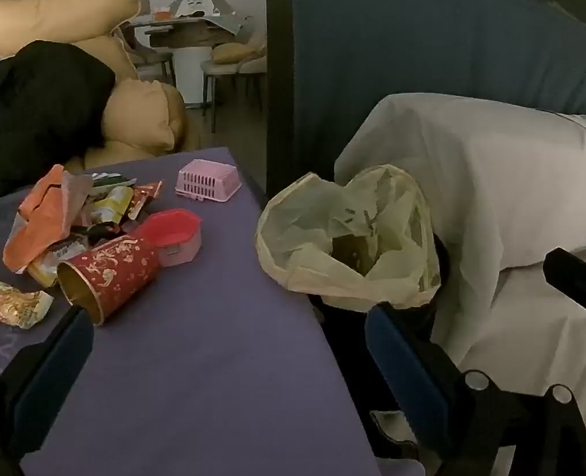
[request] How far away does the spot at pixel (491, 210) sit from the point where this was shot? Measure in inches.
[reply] 13.9 inches
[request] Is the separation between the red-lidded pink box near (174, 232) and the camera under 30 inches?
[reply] yes
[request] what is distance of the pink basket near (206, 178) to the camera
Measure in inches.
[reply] 17.6 inches
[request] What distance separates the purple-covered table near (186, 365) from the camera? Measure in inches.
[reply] 10.0 inches
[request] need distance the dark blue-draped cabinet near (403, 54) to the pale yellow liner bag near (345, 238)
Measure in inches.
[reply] 14.3 inches
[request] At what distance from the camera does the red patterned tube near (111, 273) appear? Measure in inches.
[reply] 10.4 inches
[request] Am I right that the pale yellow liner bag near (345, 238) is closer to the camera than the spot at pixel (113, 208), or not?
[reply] no
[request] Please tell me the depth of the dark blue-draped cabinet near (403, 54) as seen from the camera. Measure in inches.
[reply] 21.1 inches
